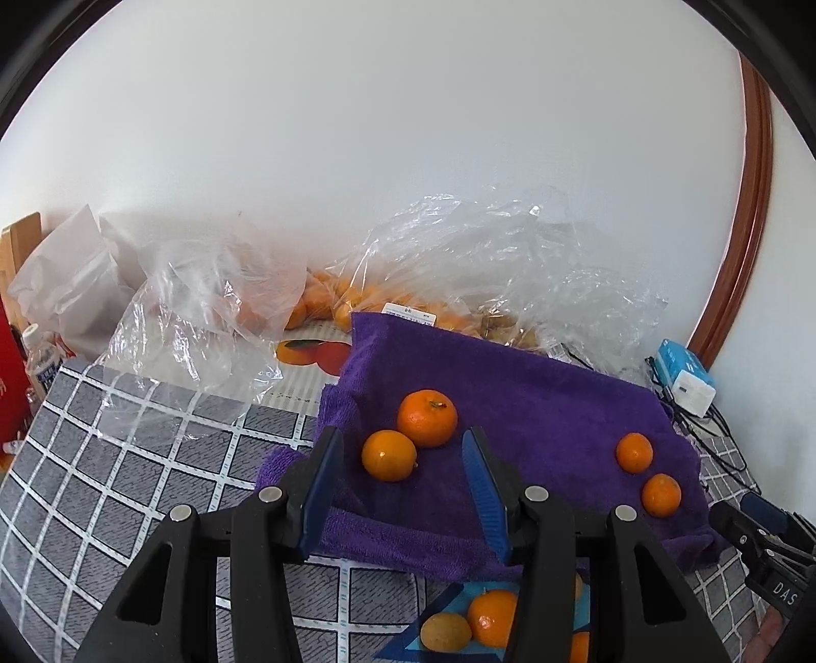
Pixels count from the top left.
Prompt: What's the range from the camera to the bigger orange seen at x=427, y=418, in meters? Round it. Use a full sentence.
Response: The bigger orange seen at x=427, y=418 appears at a camera distance of 0.20 m.

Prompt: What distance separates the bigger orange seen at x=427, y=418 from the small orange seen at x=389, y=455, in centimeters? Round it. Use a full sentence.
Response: From the bigger orange seen at x=427, y=418 to the small orange seen at x=389, y=455 it is 4 cm.

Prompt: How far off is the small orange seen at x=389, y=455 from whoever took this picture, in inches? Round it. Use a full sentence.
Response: Along the camera's viewing axis, the small orange seen at x=389, y=455 is 7 in out.

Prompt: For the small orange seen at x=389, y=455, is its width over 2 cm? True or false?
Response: true

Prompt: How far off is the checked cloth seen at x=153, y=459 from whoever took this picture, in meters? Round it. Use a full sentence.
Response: From the viewpoint of this photo, the checked cloth seen at x=153, y=459 is 0.15 m away.

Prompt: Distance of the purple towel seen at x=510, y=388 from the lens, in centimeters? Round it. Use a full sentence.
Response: From the lens, the purple towel seen at x=510, y=388 is about 29 cm away.

